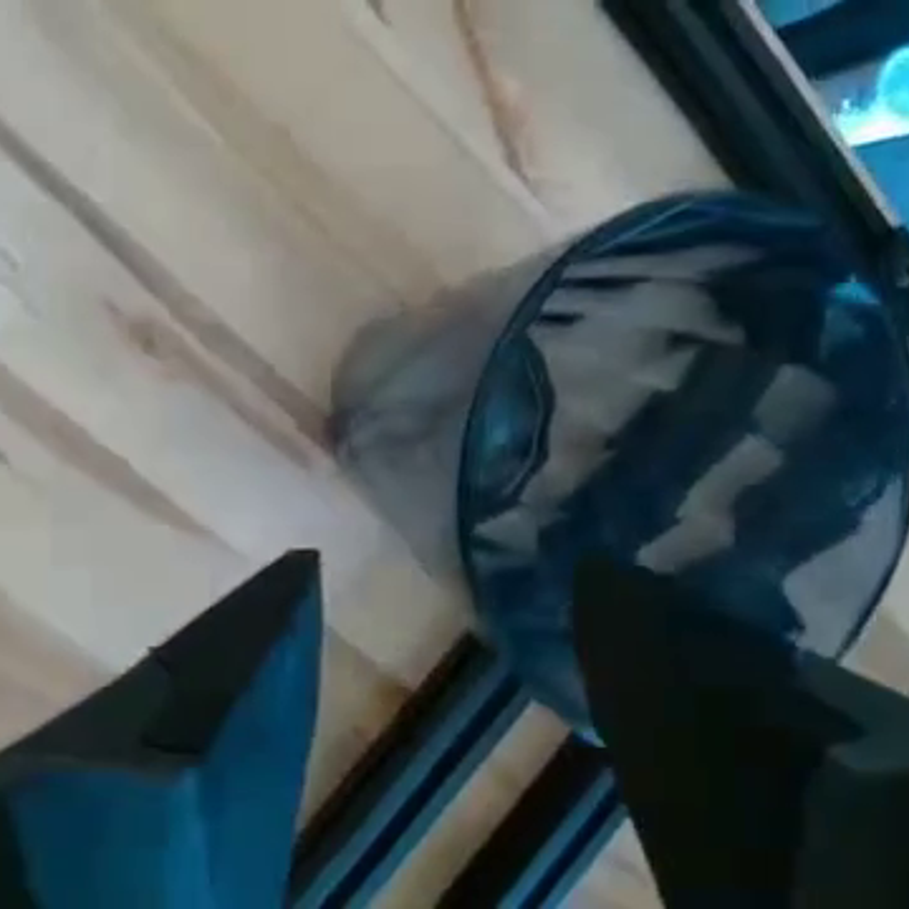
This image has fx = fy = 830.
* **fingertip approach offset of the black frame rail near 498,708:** 10.3 cm
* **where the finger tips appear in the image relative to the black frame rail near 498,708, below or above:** Above
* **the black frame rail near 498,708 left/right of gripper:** Right
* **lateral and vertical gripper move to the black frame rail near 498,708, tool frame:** Right 2.7 cm / down 9.8 cm
